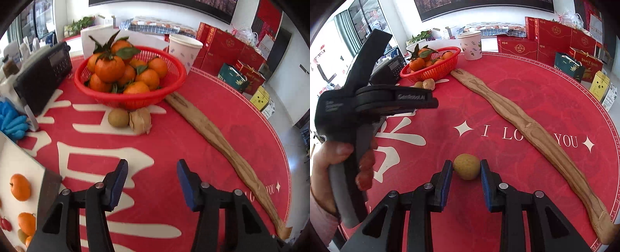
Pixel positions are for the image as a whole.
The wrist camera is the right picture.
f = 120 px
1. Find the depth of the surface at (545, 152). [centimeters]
11.2cm
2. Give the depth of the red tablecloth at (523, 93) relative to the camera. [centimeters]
18.2cm
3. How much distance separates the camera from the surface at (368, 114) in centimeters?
7.6cm
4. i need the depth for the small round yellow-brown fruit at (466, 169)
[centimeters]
10.5cm
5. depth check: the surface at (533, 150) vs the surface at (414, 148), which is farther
the surface at (414, 148)
